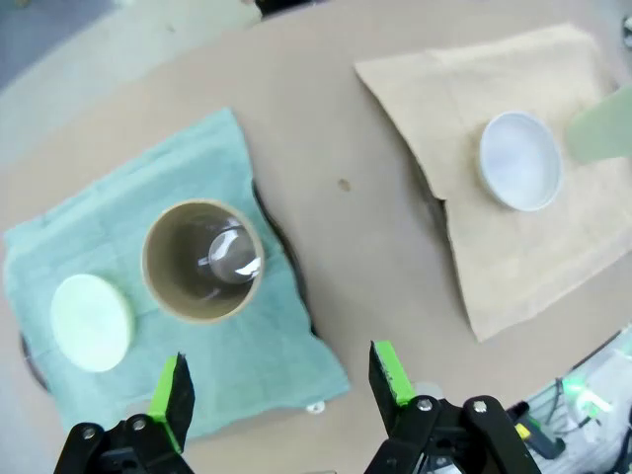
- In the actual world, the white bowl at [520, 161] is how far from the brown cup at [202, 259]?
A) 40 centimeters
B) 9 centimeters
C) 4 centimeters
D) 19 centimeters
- A
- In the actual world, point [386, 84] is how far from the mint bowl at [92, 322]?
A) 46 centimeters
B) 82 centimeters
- A
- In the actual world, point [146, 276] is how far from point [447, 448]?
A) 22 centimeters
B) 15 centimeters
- A
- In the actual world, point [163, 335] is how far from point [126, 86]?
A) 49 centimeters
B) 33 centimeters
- B
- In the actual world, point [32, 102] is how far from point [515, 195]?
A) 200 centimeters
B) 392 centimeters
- A
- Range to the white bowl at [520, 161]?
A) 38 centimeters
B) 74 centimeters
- A
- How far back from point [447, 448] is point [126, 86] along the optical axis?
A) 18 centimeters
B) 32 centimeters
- B
